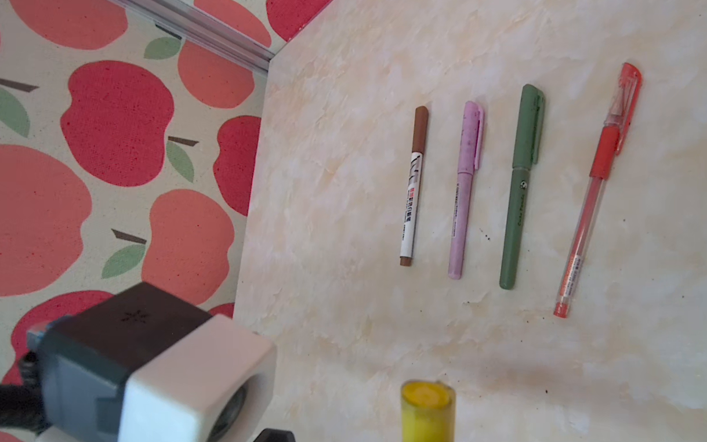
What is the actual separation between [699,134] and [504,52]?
0.167 meters

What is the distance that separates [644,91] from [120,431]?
0.280 m

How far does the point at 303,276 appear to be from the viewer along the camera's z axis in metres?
0.516

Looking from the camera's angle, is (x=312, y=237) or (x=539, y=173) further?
(x=312, y=237)

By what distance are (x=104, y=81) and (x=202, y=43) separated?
172 millimetres

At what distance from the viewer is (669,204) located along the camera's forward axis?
7.34 inches

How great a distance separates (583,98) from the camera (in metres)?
0.243

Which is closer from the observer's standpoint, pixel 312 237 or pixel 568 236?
pixel 568 236

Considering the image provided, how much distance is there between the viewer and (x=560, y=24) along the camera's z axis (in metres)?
0.271

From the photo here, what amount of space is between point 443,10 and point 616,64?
205 mm

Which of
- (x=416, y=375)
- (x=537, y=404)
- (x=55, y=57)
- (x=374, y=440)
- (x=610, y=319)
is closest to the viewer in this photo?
(x=610, y=319)

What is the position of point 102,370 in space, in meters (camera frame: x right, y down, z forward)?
(-0.056, 0.033, 0.101)

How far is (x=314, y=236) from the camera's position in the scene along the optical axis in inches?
20.18

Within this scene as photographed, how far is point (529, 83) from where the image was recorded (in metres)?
0.284

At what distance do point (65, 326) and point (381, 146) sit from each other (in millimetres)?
353

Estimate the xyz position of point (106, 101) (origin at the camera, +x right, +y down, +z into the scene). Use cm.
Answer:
(-36.4, -16.7, 69.9)

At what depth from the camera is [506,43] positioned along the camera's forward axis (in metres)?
0.312

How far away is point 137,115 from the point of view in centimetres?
71.9

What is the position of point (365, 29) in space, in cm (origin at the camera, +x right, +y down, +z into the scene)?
(2.2, -22.4, 51.4)

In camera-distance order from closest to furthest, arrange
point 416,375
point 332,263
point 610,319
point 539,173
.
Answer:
point 610,319 → point 539,173 → point 416,375 → point 332,263

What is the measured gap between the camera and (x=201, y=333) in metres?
0.113

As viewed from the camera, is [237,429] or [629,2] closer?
[237,429]

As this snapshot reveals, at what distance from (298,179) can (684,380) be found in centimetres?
50.1
